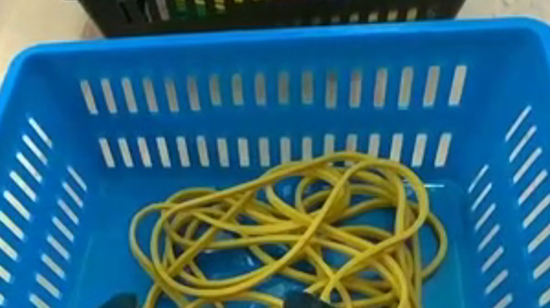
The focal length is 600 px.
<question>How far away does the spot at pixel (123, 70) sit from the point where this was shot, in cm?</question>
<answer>The spot at pixel (123, 70) sits about 18.3 cm away.</answer>
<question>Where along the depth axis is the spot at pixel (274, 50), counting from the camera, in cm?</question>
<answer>Depth: 17.7 cm.</answer>
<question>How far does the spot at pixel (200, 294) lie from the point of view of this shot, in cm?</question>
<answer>The spot at pixel (200, 294) sits about 17.5 cm away.</answer>
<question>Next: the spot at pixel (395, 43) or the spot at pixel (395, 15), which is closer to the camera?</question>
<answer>The spot at pixel (395, 43) sits closer.</answer>
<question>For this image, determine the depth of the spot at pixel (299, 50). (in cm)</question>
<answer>It's about 17.7 cm away.</answer>
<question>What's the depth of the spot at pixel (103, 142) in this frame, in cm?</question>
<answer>About 20.3 cm.</answer>
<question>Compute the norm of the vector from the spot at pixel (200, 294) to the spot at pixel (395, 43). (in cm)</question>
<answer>roughly 9.0 cm</answer>
